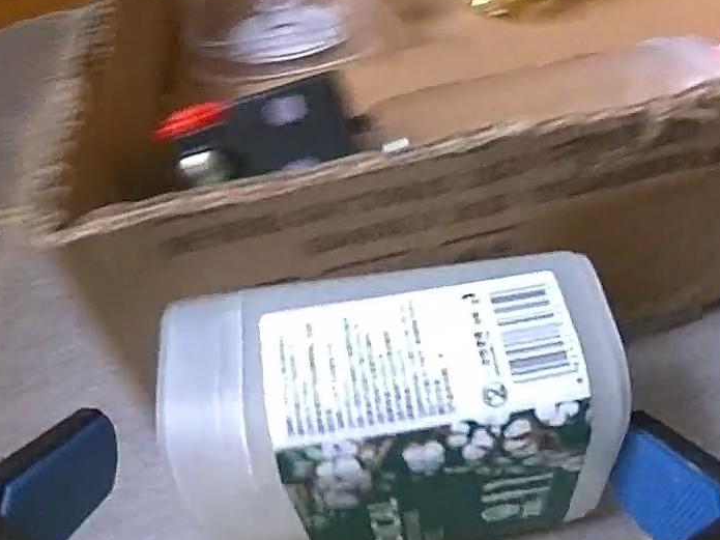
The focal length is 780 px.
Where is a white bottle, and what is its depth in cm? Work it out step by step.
Position in the image: (333, 420)
Edges: (160, 440), (627, 386)
Apparent size = √((627 − 160)² + (440 − 386)²) = 470 px
True size ≈ 7.6 cm
Depth = focal length × true size / apparent size = 780 × 7.6 / 470 = 12.6 cm
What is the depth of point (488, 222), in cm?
15.6
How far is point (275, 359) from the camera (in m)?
0.125
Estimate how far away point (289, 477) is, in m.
0.120
